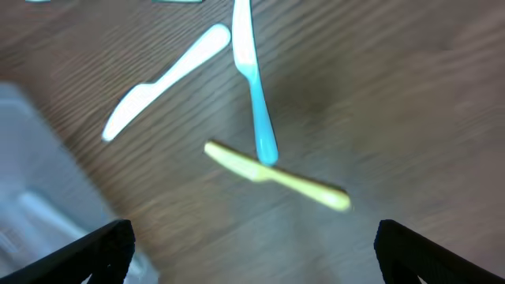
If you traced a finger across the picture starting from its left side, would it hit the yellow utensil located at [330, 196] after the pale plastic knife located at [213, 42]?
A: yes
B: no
A
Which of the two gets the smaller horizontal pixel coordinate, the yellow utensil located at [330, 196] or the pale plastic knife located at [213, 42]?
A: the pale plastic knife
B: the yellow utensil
A
